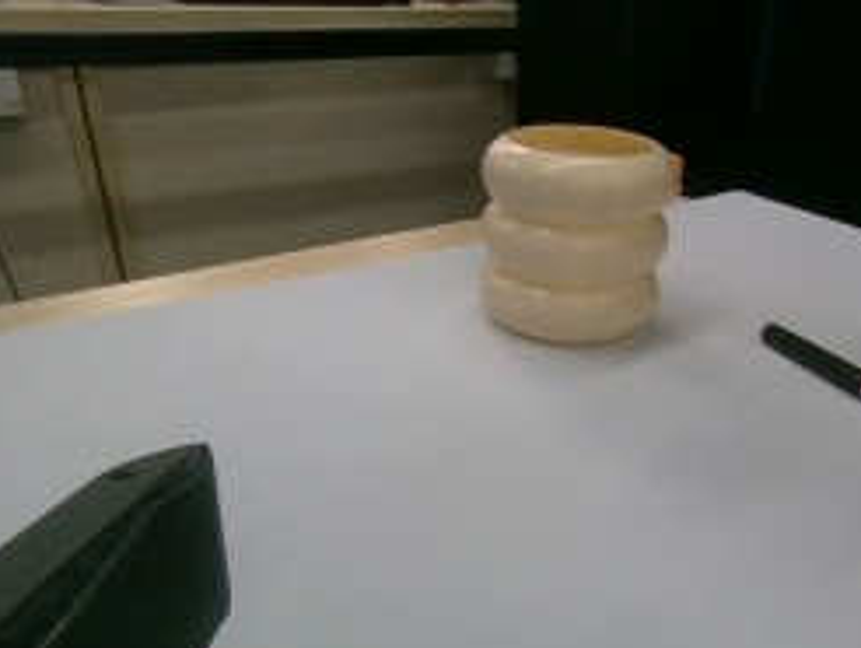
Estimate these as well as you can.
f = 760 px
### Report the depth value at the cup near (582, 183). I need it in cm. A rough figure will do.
~36 cm

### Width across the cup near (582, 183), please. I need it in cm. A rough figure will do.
~10 cm

